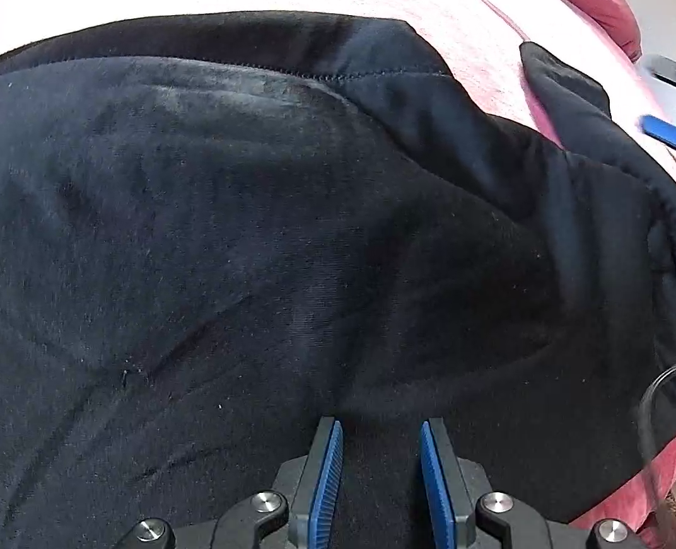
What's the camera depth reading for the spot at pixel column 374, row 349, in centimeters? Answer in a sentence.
The depth at the spot at pixel column 374, row 349 is 16 centimeters.

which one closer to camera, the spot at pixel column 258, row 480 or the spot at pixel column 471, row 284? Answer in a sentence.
Of the spot at pixel column 258, row 480 and the spot at pixel column 471, row 284, the one in front from the camera's view is the spot at pixel column 258, row 480.

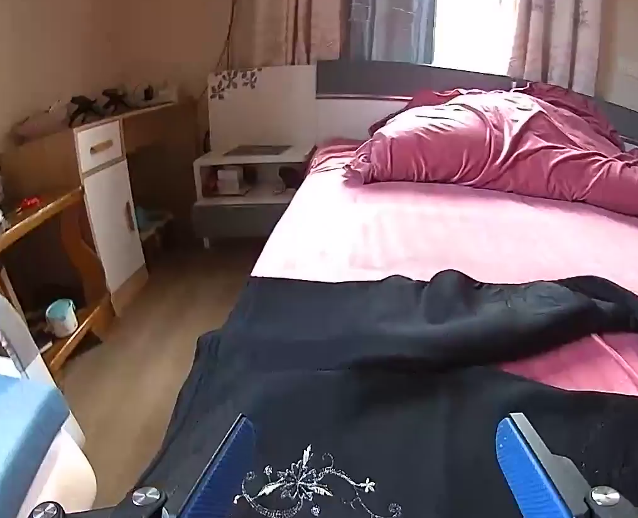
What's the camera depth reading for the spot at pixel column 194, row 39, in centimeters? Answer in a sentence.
The depth at the spot at pixel column 194, row 39 is 189 centimeters.

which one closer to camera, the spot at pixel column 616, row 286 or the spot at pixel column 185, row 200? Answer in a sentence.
Of the spot at pixel column 616, row 286 and the spot at pixel column 185, row 200, the one in front from the camera's view is the spot at pixel column 616, row 286.

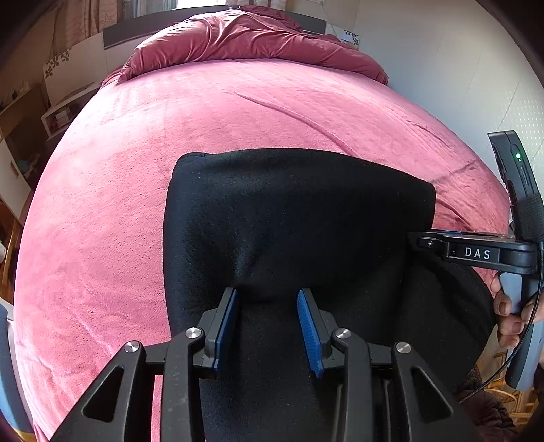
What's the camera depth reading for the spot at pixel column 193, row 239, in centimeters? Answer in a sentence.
The depth at the spot at pixel column 193, row 239 is 13 centimeters.

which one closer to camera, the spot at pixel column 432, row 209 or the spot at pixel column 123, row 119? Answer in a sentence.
Of the spot at pixel column 432, row 209 and the spot at pixel column 123, row 119, the one in front from the camera's view is the spot at pixel column 432, row 209.

